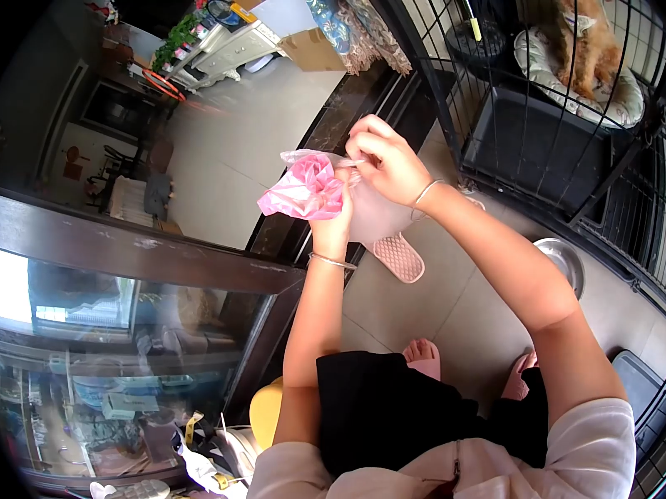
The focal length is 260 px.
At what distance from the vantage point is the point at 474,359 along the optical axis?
0.524 m

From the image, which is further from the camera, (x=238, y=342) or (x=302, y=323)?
(x=238, y=342)

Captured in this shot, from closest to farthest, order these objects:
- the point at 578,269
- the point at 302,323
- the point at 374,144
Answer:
1. the point at 374,144
2. the point at 302,323
3. the point at 578,269

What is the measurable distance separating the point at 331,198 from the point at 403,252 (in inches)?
16.78

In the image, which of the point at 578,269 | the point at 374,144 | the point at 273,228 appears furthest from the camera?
the point at 273,228

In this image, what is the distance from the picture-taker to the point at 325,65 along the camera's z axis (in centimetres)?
92.9

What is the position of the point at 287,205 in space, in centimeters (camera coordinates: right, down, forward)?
(-5.5, -5.2, 30.1)

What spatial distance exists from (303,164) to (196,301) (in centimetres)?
82.4

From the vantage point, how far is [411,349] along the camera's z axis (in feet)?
1.897

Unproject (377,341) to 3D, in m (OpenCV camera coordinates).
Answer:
(0.121, 0.258, 0.674)

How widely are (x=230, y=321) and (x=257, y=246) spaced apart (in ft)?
1.128

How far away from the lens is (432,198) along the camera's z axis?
26.6cm

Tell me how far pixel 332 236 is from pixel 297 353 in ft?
0.532

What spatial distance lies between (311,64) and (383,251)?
0.929 metres

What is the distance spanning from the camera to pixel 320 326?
31.4 cm

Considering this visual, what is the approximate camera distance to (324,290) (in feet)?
1.020

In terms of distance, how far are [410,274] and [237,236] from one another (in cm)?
73.4

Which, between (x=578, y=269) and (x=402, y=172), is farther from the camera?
(x=578, y=269)

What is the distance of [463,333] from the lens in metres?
0.560

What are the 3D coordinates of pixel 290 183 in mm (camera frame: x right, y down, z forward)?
(-49, -75, 284)

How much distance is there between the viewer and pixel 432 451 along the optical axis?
0.206m

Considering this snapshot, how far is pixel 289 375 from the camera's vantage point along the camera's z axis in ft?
1.055
